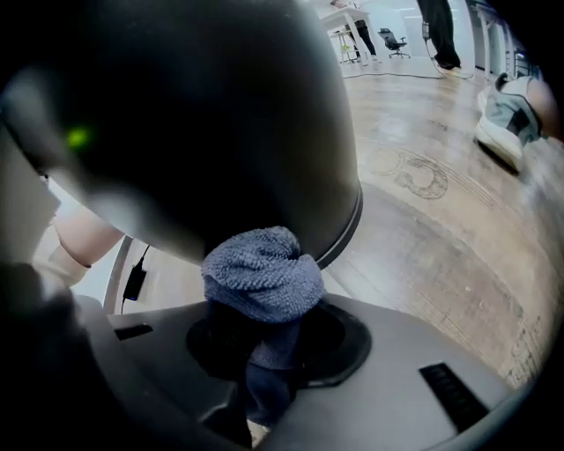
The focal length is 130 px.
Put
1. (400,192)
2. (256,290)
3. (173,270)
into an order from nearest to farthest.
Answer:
(256,290) < (400,192) < (173,270)

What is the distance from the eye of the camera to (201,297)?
168mm

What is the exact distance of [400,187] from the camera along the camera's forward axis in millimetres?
113

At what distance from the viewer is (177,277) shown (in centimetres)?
21.7

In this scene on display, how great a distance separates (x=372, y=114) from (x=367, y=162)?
0.597 ft

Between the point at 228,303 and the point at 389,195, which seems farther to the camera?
the point at 389,195

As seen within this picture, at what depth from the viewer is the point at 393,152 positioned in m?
0.136

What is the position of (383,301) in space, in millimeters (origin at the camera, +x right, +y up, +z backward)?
(79, -60, -79)

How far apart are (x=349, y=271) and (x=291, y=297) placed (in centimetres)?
6.6

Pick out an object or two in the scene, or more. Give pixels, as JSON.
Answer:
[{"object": "black round plastic trash bin", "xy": [221, 115]}, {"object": "bunched blue-grey terry cloth", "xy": [263, 273]}]

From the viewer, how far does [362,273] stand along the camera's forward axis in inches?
3.83

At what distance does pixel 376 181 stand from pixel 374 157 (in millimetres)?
48

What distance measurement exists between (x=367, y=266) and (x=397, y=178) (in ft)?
0.357

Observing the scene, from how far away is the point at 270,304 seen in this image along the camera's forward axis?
6.4 centimetres

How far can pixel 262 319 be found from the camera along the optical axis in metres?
0.067

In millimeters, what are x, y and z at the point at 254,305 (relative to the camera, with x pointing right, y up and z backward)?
(-14, -44, -65)

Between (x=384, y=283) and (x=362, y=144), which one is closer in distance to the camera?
(x=384, y=283)

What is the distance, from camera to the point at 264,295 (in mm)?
63
